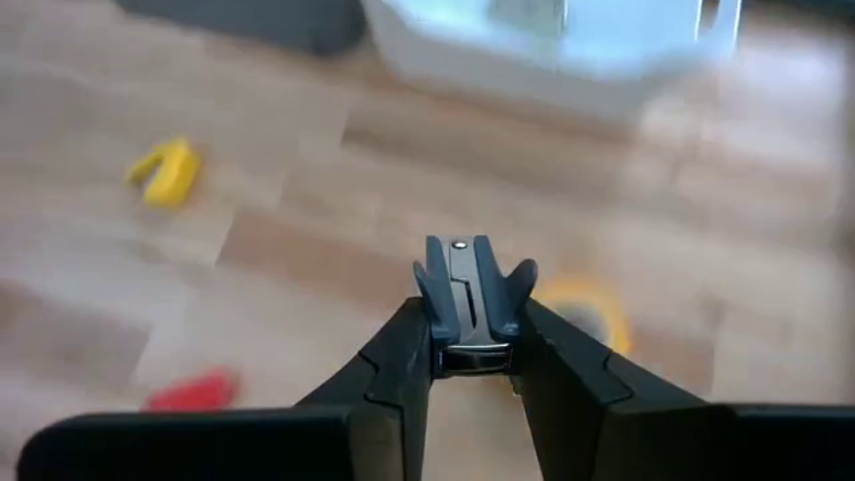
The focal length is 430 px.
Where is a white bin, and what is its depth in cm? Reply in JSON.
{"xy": [595, 68], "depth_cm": 22.3}
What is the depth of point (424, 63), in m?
0.258
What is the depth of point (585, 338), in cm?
8.0
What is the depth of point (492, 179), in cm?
26.8
